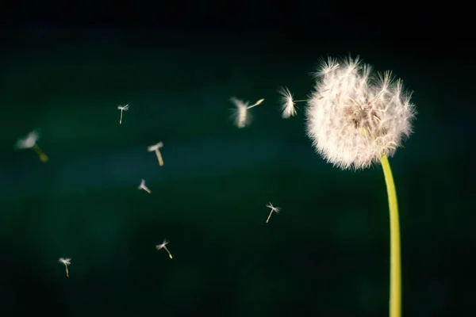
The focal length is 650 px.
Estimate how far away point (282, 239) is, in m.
0.290
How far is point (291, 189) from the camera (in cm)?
28.9
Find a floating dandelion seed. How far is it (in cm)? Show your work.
Location: (32, 144)
Endpoints: (21, 138), (47, 158)
Size in the image = √((47 - 21)² + (158 - 138)²) = 33 px
Real size ≈ 1.4 cm
Distance = focal length · real size / size in the image = 650 · 1.4 / 33 = 27.6 cm
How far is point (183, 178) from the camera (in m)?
0.283
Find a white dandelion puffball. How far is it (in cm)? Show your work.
Location: (357, 114)
Endpoints: (328, 59), (380, 158)
Size in the image = √((380 - 328)² + (158 - 59)²) = 112 px
Real size ≈ 3.9 cm
Distance = focal length · real size / size in the image = 650 · 3.9 / 112 = 22.6 cm
